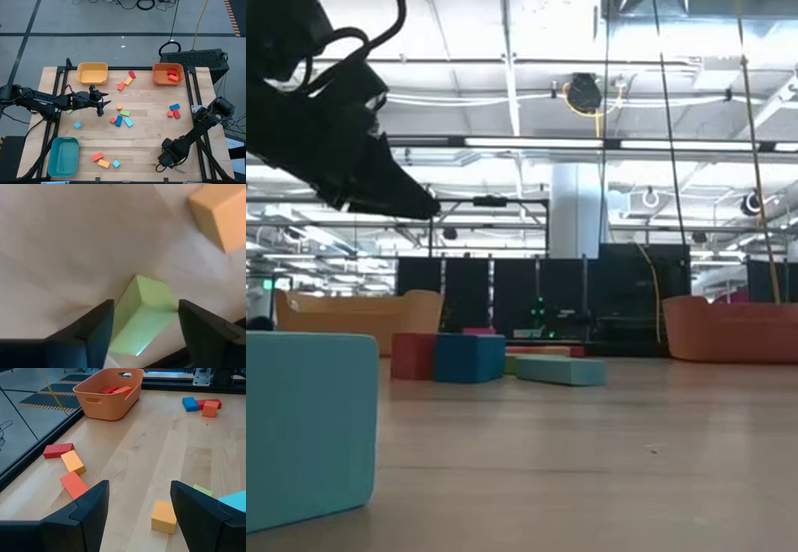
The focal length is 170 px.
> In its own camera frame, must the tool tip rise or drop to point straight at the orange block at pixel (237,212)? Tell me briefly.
Up, in the camera frame.
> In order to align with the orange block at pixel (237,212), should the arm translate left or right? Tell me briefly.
right
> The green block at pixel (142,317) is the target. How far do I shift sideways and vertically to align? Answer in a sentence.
Jog 0.3 centimetres to the left and 0.7 centimetres down.
